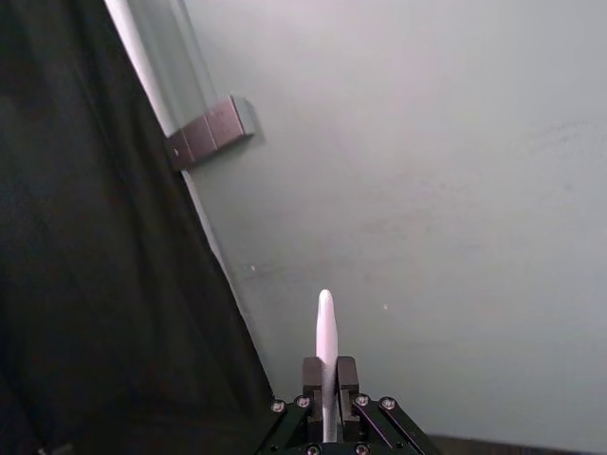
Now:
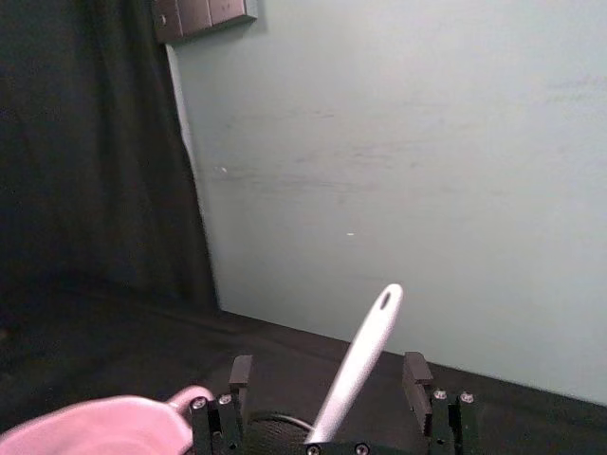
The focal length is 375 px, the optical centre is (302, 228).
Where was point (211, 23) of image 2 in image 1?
[216, 146]
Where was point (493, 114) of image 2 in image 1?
[487, 169]
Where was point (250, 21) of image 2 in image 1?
[249, 136]
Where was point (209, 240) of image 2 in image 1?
[252, 336]
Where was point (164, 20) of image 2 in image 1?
[177, 152]
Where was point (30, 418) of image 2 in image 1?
out of view
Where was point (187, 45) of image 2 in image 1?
[200, 169]
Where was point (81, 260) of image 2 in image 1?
[138, 382]
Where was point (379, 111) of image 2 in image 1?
[381, 188]
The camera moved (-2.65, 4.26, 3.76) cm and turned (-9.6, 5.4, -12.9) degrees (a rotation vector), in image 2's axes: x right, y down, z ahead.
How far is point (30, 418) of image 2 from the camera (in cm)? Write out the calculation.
Match in image 1: out of view, so can't triangulate
Estimated depth ≈ 38.4 cm
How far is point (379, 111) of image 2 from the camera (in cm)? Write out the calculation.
Match in image 1: (381, 188)
Lens distortion: small
Corrected for the turn = (381, 188) rotated by (9.6, -5.4, 12.9) degrees = (361, 140)
Shift in y = 140 - 111 = 29 px
Pixels from centre = 140 - 228 = -88 px
Depth = (focal length · move down - pixels from centre · move ahead) / shift = (375 · 4.26 - (-88) · 3.76) / 29 = (1597.5 - (-330.88)) / 29 = 1928.38 / 29 = 66.5 cm
